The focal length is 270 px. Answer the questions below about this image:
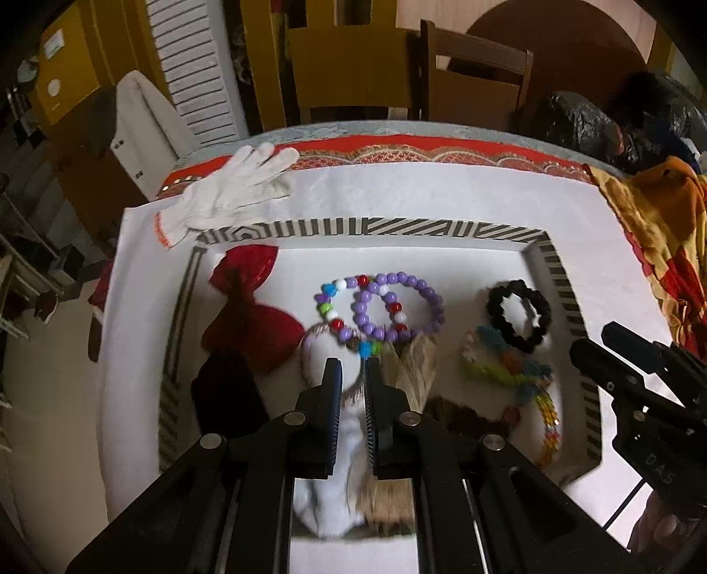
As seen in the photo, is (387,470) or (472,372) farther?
(472,372)

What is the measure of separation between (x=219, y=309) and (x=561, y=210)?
43.6cm

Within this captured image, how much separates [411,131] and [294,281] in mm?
302

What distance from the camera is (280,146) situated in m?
0.329

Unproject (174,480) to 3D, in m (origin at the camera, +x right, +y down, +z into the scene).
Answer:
(-0.047, 0.048, 0.047)

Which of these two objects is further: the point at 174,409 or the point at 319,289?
the point at 319,289

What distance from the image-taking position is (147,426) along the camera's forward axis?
16.2 centimetres

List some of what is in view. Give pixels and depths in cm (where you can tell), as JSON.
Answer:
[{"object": "black scrunchie", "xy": [518, 315], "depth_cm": 21.1}, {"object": "purple bead bracelet", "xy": [398, 309]}, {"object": "mixed-colour bead bracelet", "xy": [336, 304]}, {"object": "white glove", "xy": [230, 194], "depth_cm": 26.9}, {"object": "bench", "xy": [398, 194], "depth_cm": 28.0}, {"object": "red bow", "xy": [247, 318], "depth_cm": 19.2}]

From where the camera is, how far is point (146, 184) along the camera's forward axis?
1.877 ft

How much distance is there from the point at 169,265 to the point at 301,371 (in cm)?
18.4

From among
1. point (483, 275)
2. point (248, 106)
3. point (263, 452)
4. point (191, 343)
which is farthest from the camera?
point (248, 106)

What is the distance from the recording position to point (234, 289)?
0.659ft

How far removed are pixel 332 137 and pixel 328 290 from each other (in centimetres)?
25.1

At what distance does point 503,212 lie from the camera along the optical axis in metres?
0.275

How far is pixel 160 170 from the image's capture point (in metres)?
0.560

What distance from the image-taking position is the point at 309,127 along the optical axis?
1.165 feet

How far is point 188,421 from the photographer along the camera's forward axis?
0.163 m

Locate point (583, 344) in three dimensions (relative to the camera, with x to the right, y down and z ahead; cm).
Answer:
(13.3, 2.8, 11.4)
